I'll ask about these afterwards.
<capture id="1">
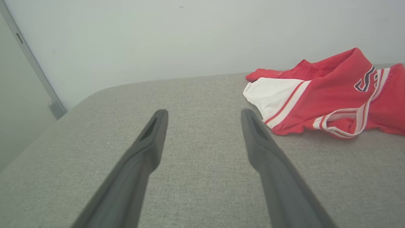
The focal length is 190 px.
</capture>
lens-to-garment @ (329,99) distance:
0.26 m.
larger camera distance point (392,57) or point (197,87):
Point (392,57).
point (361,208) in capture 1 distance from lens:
0.17 m.
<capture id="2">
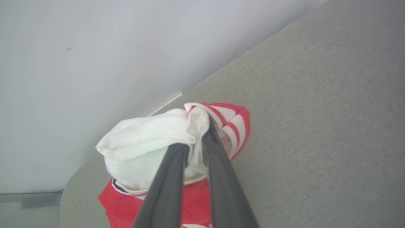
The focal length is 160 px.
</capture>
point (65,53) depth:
0.32 m.
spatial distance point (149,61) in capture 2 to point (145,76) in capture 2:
0.05 m.
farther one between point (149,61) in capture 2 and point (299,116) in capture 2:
Point (149,61) in capture 2.
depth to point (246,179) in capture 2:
0.25 m.
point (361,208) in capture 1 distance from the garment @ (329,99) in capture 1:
0.14 m.
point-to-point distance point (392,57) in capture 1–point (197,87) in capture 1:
0.72 m.
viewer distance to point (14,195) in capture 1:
0.26 m.
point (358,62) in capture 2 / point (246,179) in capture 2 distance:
0.32 m.
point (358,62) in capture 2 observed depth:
0.29 m.
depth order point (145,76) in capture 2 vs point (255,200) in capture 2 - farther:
Point (145,76) in capture 2.
